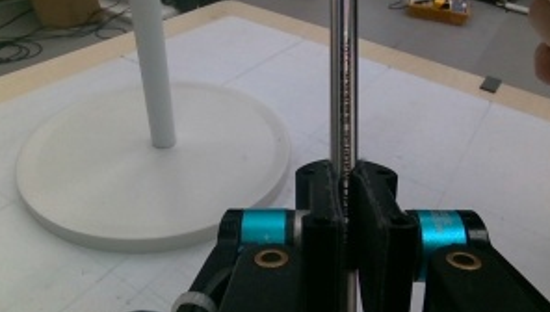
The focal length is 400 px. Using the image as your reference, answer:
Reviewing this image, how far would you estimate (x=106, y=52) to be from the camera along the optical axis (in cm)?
48.9

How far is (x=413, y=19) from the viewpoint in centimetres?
265.0

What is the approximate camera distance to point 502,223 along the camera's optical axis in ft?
0.975

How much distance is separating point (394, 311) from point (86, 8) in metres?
2.425

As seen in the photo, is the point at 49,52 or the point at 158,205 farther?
the point at 49,52

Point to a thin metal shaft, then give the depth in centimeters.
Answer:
(342,65), 9.6 centimeters

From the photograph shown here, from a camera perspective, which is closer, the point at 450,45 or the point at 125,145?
the point at 125,145

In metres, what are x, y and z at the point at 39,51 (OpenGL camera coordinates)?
(-1.060, 0.473, -1.924)

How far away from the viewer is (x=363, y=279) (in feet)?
0.280

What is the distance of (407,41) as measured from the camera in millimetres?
2343

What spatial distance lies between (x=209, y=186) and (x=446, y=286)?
249 mm

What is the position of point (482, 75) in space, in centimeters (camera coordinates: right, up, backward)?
(109.1, 42.6, -206.8)

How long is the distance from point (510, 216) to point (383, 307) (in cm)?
28.4

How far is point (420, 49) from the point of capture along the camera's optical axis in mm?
2272

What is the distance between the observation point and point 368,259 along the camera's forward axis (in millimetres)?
80

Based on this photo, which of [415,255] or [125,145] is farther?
[125,145]

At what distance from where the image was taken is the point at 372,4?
9.348 feet

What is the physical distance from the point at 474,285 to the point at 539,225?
29.8cm
